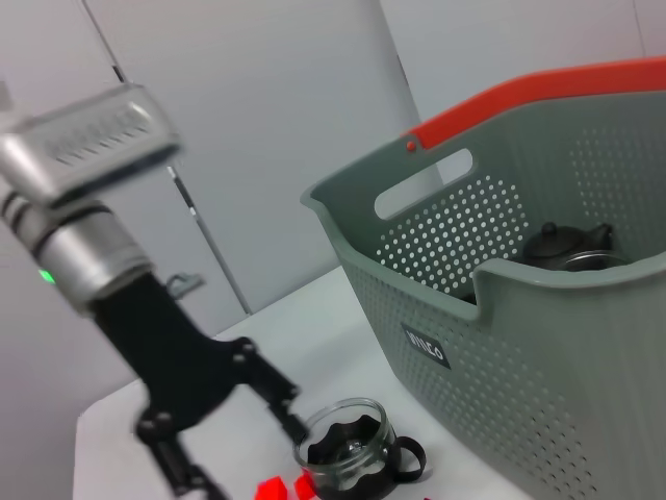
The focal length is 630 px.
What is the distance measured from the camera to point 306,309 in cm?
78.7

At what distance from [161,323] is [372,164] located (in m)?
0.251

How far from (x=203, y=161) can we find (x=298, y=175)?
0.124 m

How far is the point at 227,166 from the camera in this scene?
0.786 metres

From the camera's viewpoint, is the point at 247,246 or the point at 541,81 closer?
the point at 541,81

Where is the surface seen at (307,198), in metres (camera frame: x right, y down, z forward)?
(-0.026, -0.045, 0.506)

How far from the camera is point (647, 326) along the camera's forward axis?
24.4 centimetres

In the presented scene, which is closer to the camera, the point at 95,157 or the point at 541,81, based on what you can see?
the point at 95,157

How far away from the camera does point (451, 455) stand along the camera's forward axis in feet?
1.525

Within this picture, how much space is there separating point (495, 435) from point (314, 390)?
256 mm

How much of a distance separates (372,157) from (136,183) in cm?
32.9

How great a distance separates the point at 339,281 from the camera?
2.693ft

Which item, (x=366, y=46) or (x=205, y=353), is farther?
(x=366, y=46)

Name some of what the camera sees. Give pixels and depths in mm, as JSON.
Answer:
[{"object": "dark teapot", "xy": [568, 247], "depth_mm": 573}]

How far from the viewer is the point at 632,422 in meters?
0.270

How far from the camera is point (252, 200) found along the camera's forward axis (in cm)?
81.0

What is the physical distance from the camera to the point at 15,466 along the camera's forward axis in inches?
31.22

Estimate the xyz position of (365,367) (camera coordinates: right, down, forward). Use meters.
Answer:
(0.026, 0.110, 0.614)
